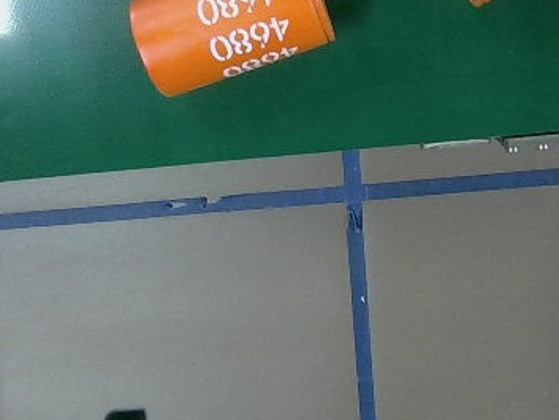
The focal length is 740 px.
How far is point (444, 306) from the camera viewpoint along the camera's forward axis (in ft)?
1.497

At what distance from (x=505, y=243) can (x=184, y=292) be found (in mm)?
199

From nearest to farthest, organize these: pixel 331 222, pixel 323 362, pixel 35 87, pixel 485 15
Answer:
1. pixel 485 15
2. pixel 35 87
3. pixel 331 222
4. pixel 323 362

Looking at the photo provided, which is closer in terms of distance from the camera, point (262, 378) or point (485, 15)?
point (485, 15)

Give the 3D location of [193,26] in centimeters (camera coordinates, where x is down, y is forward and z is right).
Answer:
(-7.6, 30.4, -3.6)

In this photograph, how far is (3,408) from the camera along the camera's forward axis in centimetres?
49.9

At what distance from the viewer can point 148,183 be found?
0.441 metres

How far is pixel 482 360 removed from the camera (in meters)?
0.467

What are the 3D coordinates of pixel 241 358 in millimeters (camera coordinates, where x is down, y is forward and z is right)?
(94, 477, -24)

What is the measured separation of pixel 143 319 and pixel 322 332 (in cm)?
11.2

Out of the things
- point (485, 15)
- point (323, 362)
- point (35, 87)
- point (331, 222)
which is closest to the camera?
point (485, 15)

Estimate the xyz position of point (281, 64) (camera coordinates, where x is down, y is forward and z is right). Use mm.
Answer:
(-69, 346, 1)

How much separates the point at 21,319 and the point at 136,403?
0.091 m

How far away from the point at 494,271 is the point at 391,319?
2.74 inches

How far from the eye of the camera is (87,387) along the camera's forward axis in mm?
490

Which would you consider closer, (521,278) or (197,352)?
(521,278)

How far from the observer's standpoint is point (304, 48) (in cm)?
31.0

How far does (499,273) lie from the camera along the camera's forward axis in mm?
447

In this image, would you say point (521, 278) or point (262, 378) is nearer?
point (521, 278)

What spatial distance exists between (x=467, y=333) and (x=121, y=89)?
0.259 m

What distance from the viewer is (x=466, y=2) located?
0.333 metres

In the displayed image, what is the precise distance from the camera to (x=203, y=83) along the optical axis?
0.324m
